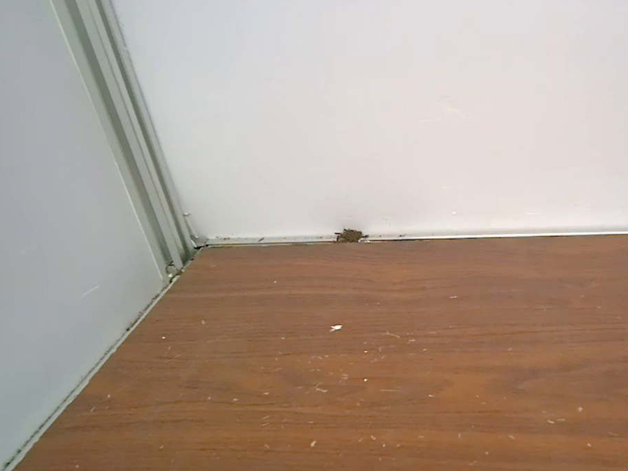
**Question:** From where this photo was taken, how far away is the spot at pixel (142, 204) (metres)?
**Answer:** About 0.484 meters.

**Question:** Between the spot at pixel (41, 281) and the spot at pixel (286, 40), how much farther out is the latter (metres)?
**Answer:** Roughly 0.082 meters.

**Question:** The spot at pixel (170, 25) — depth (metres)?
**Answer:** Approximately 0.493 meters.

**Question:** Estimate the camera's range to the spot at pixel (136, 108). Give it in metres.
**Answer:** Around 0.502 meters.

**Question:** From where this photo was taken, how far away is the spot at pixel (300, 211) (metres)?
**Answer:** I'd say 0.528 meters.

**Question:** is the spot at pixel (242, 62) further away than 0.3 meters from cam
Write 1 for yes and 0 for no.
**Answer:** 1

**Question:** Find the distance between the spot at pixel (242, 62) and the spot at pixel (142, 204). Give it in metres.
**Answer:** Approximately 0.153 meters.

